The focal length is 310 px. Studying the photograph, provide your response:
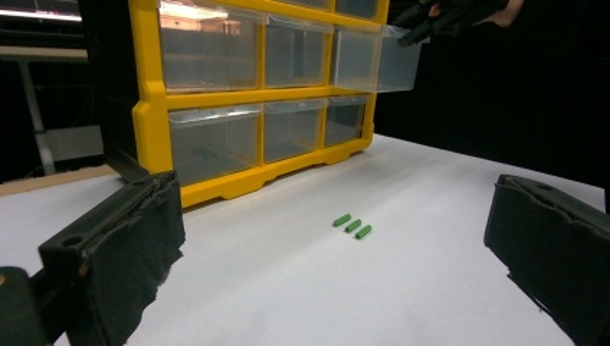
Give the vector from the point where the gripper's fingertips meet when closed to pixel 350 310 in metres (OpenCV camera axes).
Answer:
(0.022, 0.089, 0.107)

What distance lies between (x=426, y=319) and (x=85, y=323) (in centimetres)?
21.7

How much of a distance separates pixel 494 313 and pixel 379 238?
11.1cm

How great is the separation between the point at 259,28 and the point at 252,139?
125 mm

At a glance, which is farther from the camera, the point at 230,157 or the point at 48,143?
the point at 48,143

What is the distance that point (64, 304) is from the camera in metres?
0.058

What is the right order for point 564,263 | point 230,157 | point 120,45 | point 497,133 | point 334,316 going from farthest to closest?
point 497,133
point 230,157
point 120,45
point 334,316
point 564,263

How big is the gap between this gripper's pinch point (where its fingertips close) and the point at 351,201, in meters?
0.274

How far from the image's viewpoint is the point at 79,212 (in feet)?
1.030

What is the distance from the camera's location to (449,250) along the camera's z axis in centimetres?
29.8

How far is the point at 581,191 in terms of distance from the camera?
46.8cm

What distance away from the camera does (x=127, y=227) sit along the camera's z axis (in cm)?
6.8

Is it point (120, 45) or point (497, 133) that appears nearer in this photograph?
point (120, 45)

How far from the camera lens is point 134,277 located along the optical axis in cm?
7.1

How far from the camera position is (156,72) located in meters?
0.268

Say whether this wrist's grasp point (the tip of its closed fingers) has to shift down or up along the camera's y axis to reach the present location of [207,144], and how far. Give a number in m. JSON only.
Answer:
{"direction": "up", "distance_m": 0.038}

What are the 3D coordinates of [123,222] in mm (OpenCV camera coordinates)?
(-40, 11, 68)

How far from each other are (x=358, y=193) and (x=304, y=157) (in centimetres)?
9.9

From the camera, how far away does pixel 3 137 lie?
1.473 metres

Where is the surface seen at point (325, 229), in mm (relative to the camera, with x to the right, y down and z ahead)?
(21, 57, 317)

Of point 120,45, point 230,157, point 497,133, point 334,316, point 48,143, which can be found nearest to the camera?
point 334,316

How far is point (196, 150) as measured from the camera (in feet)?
1.083

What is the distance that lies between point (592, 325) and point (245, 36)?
0.344 meters

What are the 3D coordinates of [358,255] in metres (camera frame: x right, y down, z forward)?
(0.048, 0.074, 0.280)

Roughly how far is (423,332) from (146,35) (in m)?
0.306

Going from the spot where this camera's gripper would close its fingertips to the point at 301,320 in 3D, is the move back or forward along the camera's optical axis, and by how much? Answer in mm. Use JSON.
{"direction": "forward", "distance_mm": 96}
